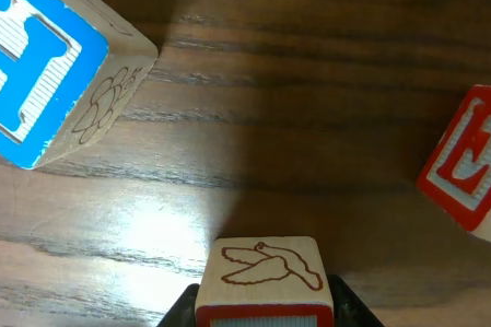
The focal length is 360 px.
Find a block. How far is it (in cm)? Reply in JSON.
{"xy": [264, 304], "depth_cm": 7.4}
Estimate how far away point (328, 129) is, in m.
0.093
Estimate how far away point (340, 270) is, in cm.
10.6
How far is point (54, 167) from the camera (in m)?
0.098
